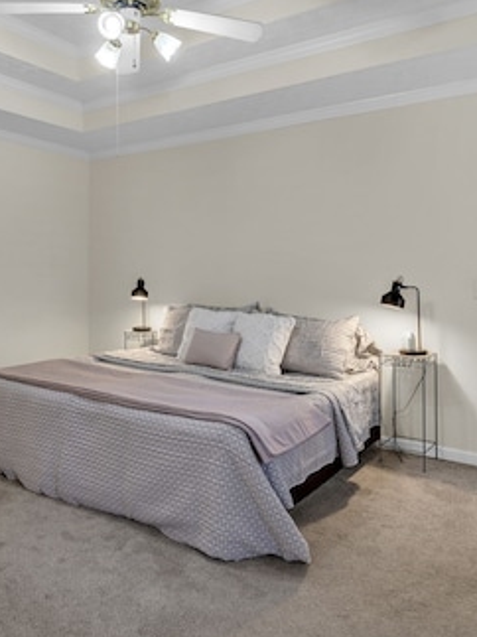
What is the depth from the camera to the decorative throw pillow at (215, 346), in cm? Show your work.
Edges: (187, 344), (237, 353)
True size across the view ≈ 33.5 cm
Apparent size = sqrt((237 - 187)^2 + (353 - 344)^2) = 51 px
Focal length ≈ 590 px
Distance = focal length * true size / apparent size = 590 * 33.5 / 51 = 387.5 cm
